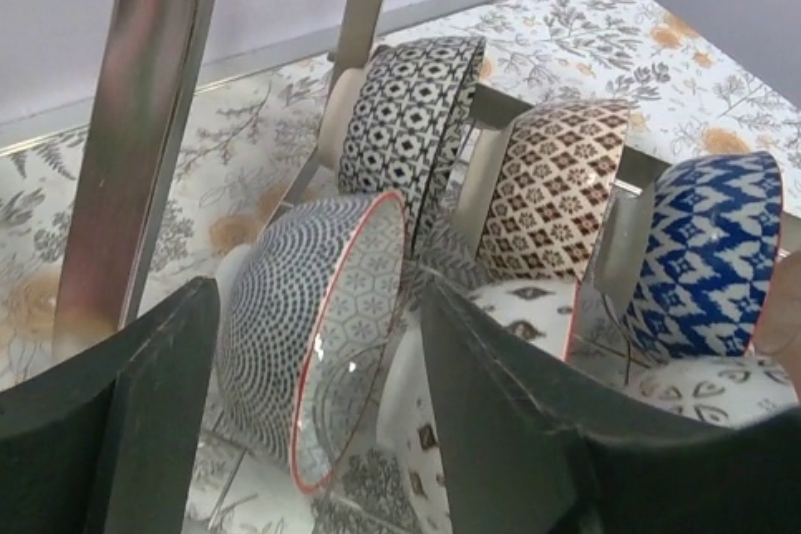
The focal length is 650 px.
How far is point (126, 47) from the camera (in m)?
0.136
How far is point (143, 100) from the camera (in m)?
0.141
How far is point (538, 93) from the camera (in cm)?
51.5
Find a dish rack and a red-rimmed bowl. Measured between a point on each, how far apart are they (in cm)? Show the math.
Dish rack: at (156, 53), depth ≈ 13.6 cm
Red-rimmed bowl: at (297, 350), depth ≈ 20.1 cm
Gap in the image plane ≈ 8.1 cm
Depth gap = 20.1 - 13.6 = 6.5 cm
Straight-line distance = sqrt(gap in the image plane^2 + depth gap^2) = sqrt(8.1^2 + 6.5^2) = 10.4 cm
